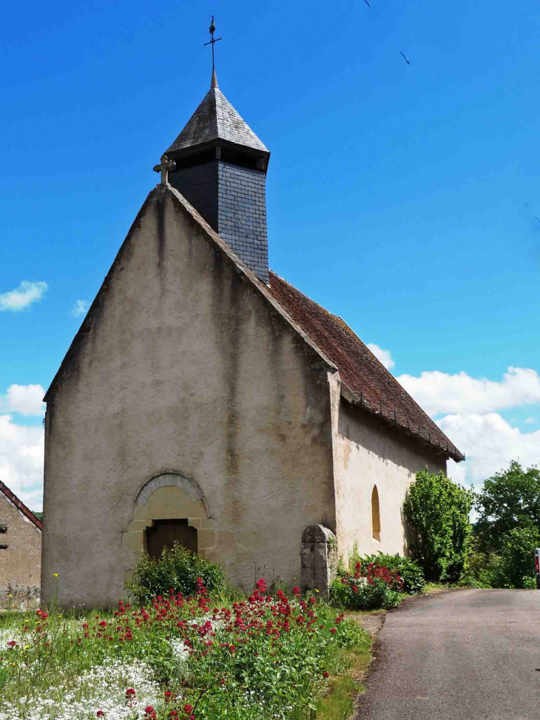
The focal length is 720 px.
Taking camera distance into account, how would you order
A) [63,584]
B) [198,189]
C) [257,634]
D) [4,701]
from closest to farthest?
1. [4,701]
2. [257,634]
3. [63,584]
4. [198,189]

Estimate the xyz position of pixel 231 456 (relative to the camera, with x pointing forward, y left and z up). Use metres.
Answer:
(13.03, 0.70, -1.76)

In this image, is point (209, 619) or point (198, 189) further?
point (198, 189)

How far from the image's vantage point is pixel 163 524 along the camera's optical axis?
44.6 feet

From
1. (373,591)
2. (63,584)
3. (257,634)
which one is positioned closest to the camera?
(257,634)

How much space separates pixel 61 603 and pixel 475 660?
9089mm

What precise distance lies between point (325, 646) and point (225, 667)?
156 centimetres

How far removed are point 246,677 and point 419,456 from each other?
539 inches

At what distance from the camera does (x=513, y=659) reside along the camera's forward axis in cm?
738

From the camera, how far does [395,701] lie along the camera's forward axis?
21.2 feet

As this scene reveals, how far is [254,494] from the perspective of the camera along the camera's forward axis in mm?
12719

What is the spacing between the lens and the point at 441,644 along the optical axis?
8.23m

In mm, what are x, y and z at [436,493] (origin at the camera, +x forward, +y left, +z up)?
(17812, -4112, -3297)

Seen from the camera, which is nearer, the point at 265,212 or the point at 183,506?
the point at 183,506

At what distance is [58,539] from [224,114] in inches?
424

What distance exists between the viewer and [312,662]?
6.95 metres

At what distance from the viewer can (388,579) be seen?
40.4 feet

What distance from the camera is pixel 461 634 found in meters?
8.69

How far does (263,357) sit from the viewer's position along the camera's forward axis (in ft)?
43.1

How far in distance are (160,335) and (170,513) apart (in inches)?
137

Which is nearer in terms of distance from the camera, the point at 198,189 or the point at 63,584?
the point at 63,584

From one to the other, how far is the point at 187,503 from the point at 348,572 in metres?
3.21

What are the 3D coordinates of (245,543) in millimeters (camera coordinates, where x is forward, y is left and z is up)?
(12617, 422, -3217)
